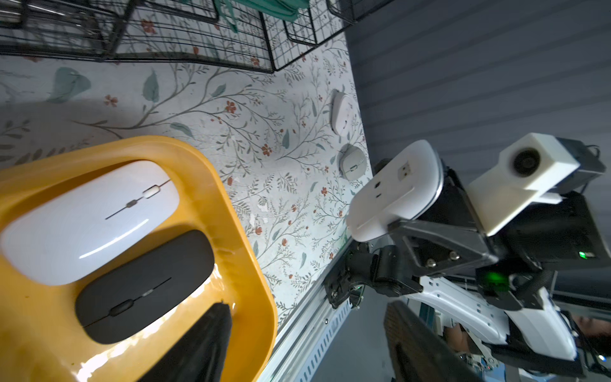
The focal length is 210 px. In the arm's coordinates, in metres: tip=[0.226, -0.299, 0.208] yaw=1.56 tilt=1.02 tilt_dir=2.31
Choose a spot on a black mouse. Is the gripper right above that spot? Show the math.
Black mouse: pixel (145, 284)
Spot straight below the gripper: (170, 267)
Gap right in the picture: about -0.019 m
Gap up in the picture: about -0.011 m
Picture right, in the arm's axes = (cos(yaw), sin(yaw)) = (cos(1.56), sin(1.56)) = (0.011, 1.000)
Picture up, in the arm's axes = (-sin(yaw), cos(yaw)) = (-1.000, 0.011)
Move = gap right * picture right + gap up * picture up = -0.019 * (0.011, 1.000) + (-0.011) * (-1.000, 0.011) = (0.011, -0.019) m
Goal = tip + move = (0.226, -0.299) + (0.011, -0.019) = (0.237, -0.318) m
Distance to move = sqrt(0.011^2 + (-0.019)^2) = 0.022 m
Lined up (within 0.02 m)? 0.022 >= 0.02, so no
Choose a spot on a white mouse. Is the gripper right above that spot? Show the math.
White mouse: pixel (89, 217)
Spot straight below the gripper: (170, 267)
Gap right in the picture: about -0.058 m
Gap up in the picture: about 0.041 m
Picture right, in the arm's axes = (cos(yaw), sin(yaw)) = (cos(1.56), sin(1.56)) = (0.011, 1.000)
Picture up, in the arm's axes = (-sin(yaw), cos(yaw)) = (-1.000, 0.011)
Move = gap right * picture right + gap up * picture up = -0.058 * (0.011, 1.000) + 0.041 * (-1.000, 0.011) = (-0.042, -0.058) m
Goal = tip + move = (0.226, -0.299) + (-0.042, -0.058) = (0.184, -0.357) m
Distance to move = sqrt((-0.042)^2 + (-0.058)^2) = 0.072 m
Lined up (within 0.02 m)? 0.072 >= 0.02, so no
